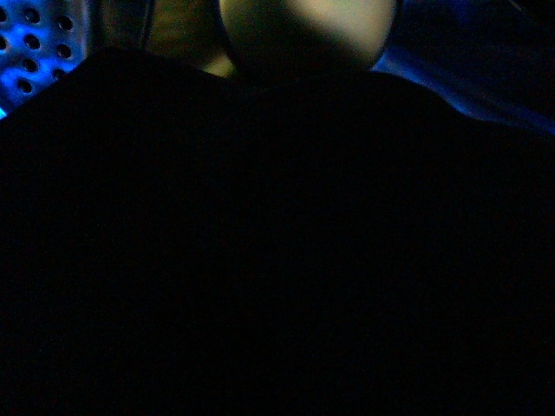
depth of point (543, 331)
No need to be exact.
about 0.05 m
Point (427, 403) — depth? No need to be exact.
about 0.05 m
Determine the distance from point (543, 331) to point (427, 403). No need to be exact.
about 0.02 m
